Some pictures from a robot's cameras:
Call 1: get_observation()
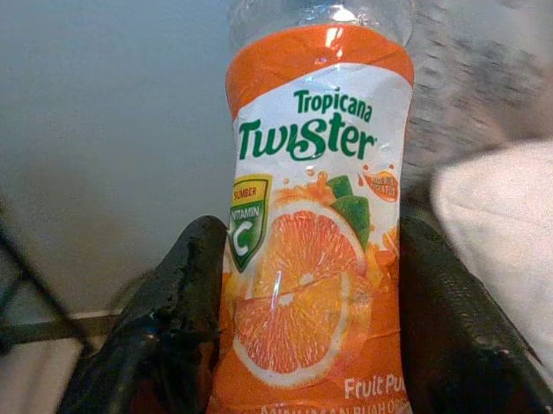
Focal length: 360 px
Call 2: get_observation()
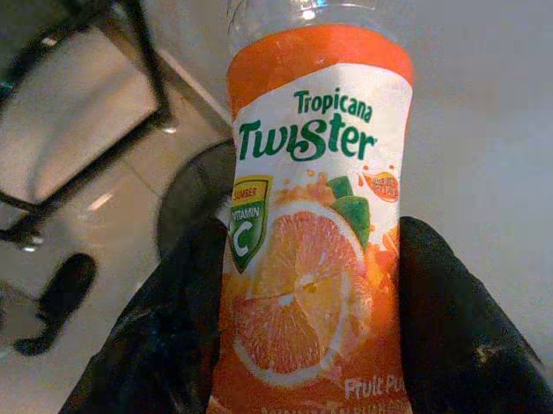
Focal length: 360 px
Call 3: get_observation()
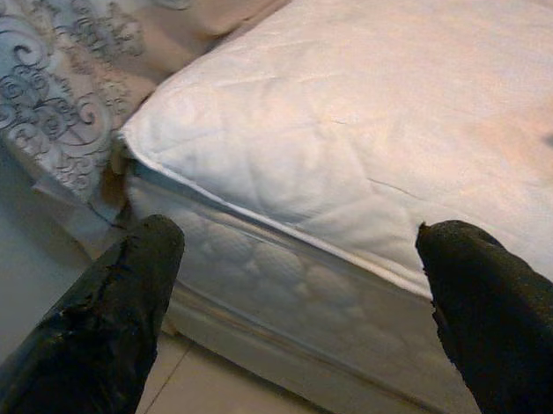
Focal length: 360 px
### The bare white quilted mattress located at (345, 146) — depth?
Roughly 41.3 centimeters.

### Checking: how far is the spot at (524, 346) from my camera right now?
Roughly 6.4 centimeters.

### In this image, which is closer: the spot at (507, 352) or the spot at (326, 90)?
The spot at (507, 352).

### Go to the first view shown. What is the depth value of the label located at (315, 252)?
Roughly 7.3 centimeters.

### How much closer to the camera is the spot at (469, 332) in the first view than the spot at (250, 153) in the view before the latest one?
2.4 centimeters.

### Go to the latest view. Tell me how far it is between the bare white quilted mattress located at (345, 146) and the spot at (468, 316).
Roughly 34.8 centimeters.

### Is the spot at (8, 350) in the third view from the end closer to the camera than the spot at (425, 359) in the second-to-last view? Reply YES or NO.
NO.

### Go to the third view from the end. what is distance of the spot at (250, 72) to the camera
Roughly 8.3 centimeters.

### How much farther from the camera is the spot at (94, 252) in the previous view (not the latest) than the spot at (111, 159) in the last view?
21.3 centimeters.

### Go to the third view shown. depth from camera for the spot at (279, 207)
Roughly 40.6 centimeters.

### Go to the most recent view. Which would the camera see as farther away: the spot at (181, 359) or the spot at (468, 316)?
The spot at (181, 359).

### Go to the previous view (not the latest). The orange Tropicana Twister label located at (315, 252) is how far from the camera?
Roughly 7.3 centimeters.

